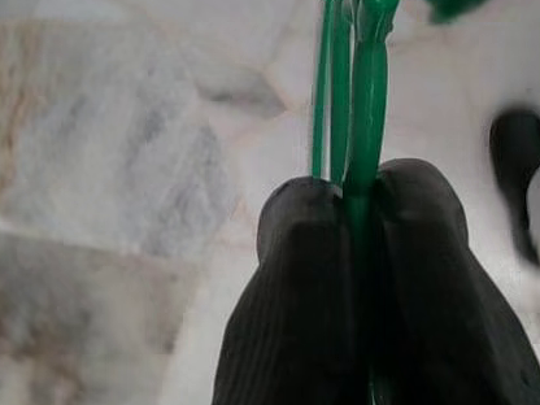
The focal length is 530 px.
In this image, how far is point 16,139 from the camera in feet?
2.68

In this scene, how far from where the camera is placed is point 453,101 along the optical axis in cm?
60.1

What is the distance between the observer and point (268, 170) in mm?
696

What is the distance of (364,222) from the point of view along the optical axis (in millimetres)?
80

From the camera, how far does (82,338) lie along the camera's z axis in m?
0.87

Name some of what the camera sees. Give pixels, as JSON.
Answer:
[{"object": "hanger", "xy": [368, 11]}]

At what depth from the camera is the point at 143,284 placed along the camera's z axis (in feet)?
2.64

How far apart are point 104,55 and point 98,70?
24 millimetres

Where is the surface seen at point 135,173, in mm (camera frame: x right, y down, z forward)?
(-186, -42, 761)

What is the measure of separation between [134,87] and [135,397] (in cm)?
48.1

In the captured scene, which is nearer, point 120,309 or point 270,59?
point 270,59

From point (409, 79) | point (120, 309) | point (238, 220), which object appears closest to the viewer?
point (409, 79)

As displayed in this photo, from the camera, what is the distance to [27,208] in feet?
2.75

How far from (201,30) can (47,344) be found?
1.850 feet

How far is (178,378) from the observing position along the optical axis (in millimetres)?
828

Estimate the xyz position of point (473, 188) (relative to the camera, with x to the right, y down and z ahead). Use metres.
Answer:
(0.245, -0.016, 0.617)

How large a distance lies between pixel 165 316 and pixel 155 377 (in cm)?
10.8

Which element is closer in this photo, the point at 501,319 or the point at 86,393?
the point at 501,319
